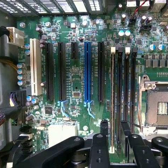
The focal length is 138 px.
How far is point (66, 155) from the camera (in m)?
0.088
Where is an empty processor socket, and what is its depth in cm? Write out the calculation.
Position in the image: (163, 105)
Edges: (161, 125), (163, 90)
Size in the image = √((163 − 161)² + (125 − 90)²) = 35 px
Real size ≈ 5.6 cm
Distance from the camera = focal length × real size / size in the image = 138 × 5.6 / 35 = 22.1 cm
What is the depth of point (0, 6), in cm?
18.4
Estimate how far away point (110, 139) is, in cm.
21.9
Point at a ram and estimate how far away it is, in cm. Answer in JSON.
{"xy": [112, 102], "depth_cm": 21.4}
